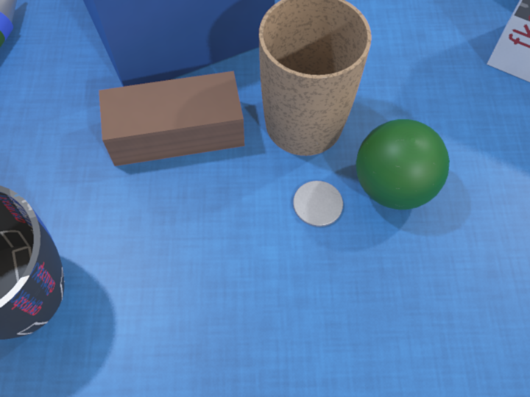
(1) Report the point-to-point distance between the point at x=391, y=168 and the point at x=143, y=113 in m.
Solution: Roughly 0.112 m
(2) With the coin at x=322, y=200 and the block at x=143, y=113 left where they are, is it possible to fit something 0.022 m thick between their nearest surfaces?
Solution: Yep
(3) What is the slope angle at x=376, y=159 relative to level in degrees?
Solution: Roughly 50°
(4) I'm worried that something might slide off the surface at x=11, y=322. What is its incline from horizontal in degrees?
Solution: Roughly 85°
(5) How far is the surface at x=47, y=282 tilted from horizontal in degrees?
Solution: Roughly 85°
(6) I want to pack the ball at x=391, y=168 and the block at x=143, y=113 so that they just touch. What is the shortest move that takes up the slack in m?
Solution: Roughly 0.053 m
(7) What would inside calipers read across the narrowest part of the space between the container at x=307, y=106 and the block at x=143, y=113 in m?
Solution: Roughly 0.010 m
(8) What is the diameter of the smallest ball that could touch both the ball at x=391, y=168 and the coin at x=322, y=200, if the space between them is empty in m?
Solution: Roughly 0.011 m
